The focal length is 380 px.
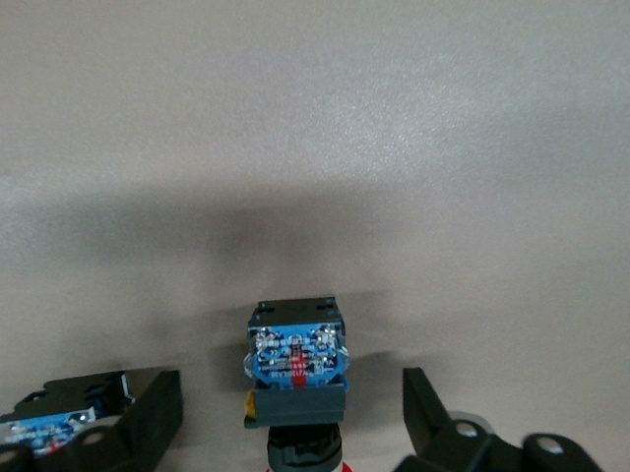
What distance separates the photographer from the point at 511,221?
15.5 centimetres

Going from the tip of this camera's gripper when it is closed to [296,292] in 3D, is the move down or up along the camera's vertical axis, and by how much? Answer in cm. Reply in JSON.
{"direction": "up", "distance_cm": 3.7}

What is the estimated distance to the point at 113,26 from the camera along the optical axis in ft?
0.461

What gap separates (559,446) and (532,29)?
141mm

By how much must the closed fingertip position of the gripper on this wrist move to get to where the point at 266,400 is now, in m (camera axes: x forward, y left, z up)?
(-0.029, 0.007, 0.002)

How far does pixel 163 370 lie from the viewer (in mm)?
164

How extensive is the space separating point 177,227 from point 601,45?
179 millimetres

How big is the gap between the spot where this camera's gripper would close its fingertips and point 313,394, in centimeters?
3.2

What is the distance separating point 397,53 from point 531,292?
0.112 m

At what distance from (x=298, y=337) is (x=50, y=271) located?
0.108m

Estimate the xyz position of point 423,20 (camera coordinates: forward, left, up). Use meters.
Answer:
(0.141, -0.040, 0.082)

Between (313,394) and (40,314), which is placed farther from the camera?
(40,314)

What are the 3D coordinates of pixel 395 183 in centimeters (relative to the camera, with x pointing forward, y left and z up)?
(15.2, -3.1, 2.2)

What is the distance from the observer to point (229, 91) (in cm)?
14.5

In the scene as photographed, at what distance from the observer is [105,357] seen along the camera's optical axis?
0.163 meters

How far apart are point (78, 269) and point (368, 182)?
0.408 ft

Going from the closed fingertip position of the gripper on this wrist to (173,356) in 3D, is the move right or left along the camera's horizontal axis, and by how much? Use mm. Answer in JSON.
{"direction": "left", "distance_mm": 51}

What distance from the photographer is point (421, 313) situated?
0.527 ft

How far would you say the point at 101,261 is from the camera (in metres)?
0.156

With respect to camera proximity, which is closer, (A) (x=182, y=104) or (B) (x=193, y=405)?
(A) (x=182, y=104)

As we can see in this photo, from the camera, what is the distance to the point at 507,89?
146 mm

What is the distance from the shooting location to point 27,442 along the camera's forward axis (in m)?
0.137

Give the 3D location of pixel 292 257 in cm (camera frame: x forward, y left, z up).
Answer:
(15.6, 1.0, -0.8)

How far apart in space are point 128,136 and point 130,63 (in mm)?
27
